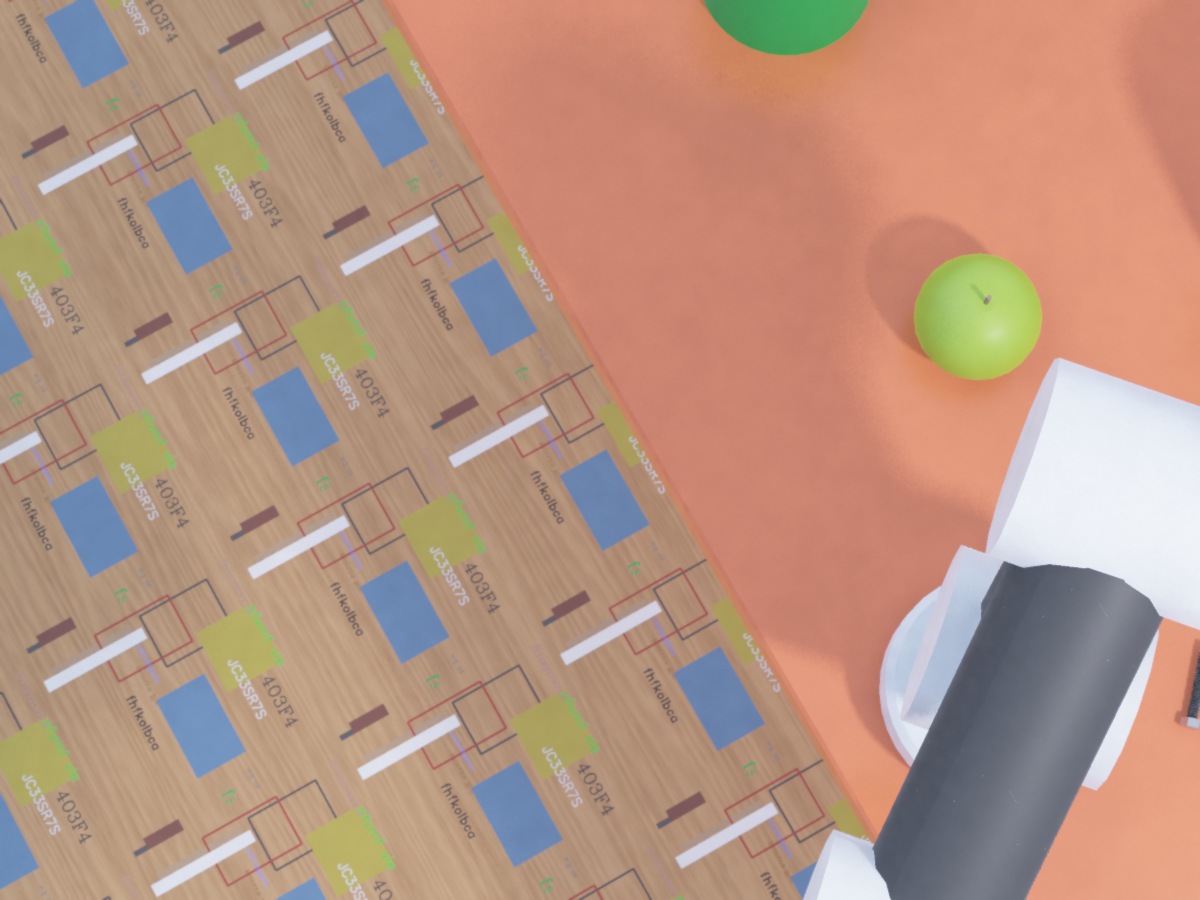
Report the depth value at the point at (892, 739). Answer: About 1.25 metres
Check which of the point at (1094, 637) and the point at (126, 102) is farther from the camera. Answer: The point at (126, 102)
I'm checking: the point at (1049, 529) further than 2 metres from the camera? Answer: No
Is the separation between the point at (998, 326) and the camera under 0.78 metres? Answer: No
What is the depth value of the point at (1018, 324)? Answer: About 1.24 metres
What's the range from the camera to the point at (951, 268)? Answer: About 1.25 metres
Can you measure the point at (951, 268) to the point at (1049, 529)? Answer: About 0.29 metres
